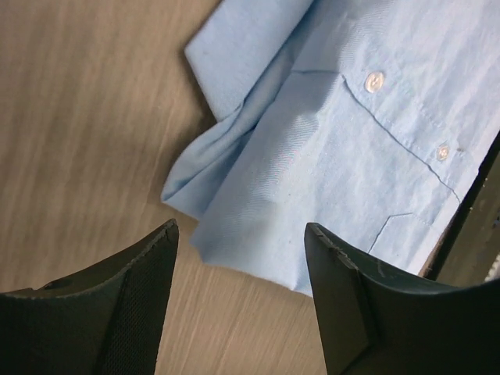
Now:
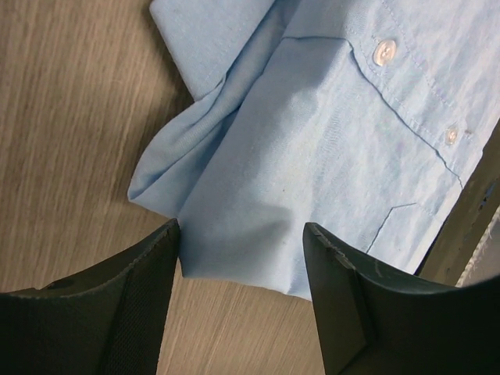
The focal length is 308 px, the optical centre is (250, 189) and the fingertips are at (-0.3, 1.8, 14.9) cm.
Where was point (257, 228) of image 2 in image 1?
[266, 226]
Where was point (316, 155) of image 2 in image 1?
[317, 166]
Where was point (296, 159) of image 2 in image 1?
[300, 169]
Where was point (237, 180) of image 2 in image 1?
[251, 183]
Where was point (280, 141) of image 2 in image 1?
[286, 153]
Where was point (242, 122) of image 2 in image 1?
[256, 138]
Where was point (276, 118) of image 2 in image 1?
[284, 135]
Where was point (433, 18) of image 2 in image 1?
[418, 53]
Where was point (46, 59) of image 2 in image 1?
[105, 90]
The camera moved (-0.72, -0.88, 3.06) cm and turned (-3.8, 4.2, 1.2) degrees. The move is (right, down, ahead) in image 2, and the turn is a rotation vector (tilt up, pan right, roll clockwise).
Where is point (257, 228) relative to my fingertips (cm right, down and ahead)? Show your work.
Same point in image 1: (266, 226)
Lens distortion: small
With the camera's turn undone = (266, 226) rotated by (3.8, -4.2, -1.2) degrees = (244, 205)
Shift in y = 205 − 228 = -23 px
Pixels from centre = 205 − 189 = 16 px
Depth = (focal length × move down − pixels from centre × move ahead) / shift = (308 × (-0.88) − 16 × 3.06) / (-23) = (-271.04 − 48.96) / (-23) = -320 / (-23) = 13.9 cm
Right of the camera = (x − centre x) × depth / focal length = (257 − 250) × 13.9 / 308 = 0.3 cm
Down from the camera = (y − centre y) × depth / focal length = (228 − 189) × 13.9 / 308 = 1.8 cm
From the fingertips = (right, down, depth) − fingertips = (0.3, 1.8, 13.9) − (-0.3, 1.8, 14.9) = (0.6, 0.0, -1.0) cm
Between the fingers? yes
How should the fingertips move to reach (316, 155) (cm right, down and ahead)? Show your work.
Same point in image 1: (317, 166)
Lens distortion: small
With the camera's turn undone = (317, 166) rotated by (3.8, -4.2, -1.2) degrees = (293, 145)
Shift in x = 293 − 316 = -23 px
Pixels from centre = 293 − 250 = 43 px
Depth = (focal length × move right − pixels from centre × move ahead) / shift = (308 × (-0.72) − 43 × 3.06) / (-23) = (-221.76 − 131.58) / (-23) = -353.34 / (-23) = 15.4 cm
Right of the camera = (x − centre x) × depth / focal length = (316 − 250) × 15.4 / 308 = 3.3 cm
Down from the camera = (y − centre y) × depth / focal length = (155 − 189) × 15.4 / 308 = -1.7 cm
From the fingertips = (right, down, depth) − fingertips = (3.3, -1.7, 15.4) − (-0.3, 1.8, 14.9) = (3.6, -3.5, 0.5) cm
Between the fingers? no
